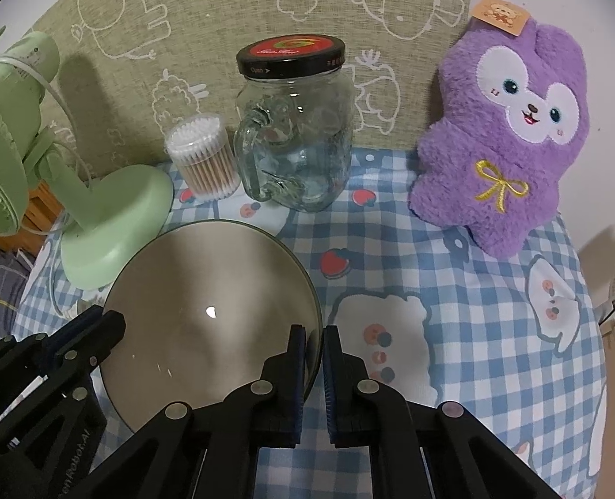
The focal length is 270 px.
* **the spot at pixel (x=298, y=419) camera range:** 6.7cm.
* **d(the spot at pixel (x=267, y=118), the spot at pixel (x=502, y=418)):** 26.8cm.
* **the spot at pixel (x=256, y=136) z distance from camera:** 17.2cm.
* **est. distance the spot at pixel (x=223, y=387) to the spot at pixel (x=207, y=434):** 9.2cm.
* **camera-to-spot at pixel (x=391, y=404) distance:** 6.6cm.
